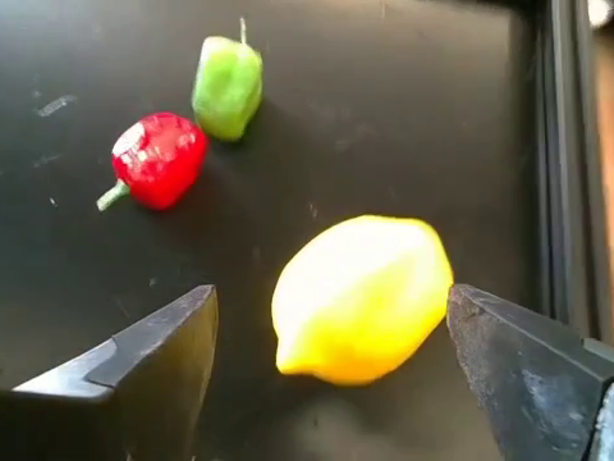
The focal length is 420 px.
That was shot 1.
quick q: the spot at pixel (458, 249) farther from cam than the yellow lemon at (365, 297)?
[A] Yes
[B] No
[A]
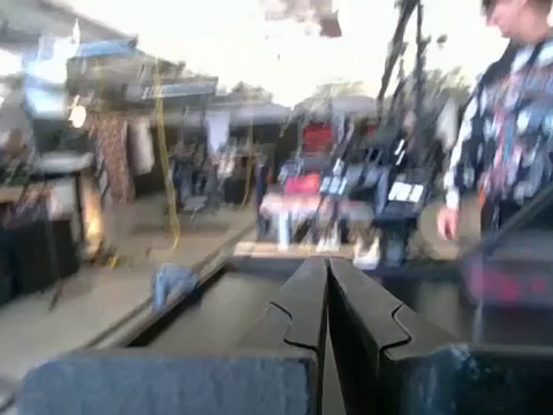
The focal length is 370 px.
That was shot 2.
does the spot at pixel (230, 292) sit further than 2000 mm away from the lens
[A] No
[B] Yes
[A]
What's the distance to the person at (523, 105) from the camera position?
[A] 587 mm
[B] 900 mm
[B]
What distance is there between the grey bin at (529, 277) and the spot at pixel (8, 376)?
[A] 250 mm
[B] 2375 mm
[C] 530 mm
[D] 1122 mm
[B]
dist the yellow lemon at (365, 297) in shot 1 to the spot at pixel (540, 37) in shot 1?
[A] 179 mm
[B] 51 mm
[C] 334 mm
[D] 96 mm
[A]
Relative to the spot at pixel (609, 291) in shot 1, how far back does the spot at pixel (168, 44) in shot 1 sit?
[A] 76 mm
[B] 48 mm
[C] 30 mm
[C]
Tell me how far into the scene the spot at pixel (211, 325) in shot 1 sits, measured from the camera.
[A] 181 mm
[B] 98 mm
[B]
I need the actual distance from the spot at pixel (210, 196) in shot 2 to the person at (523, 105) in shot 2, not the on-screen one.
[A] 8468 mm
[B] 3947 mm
[B]
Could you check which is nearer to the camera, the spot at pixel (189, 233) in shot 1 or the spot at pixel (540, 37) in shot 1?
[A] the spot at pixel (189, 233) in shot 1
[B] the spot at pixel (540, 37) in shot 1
[A]
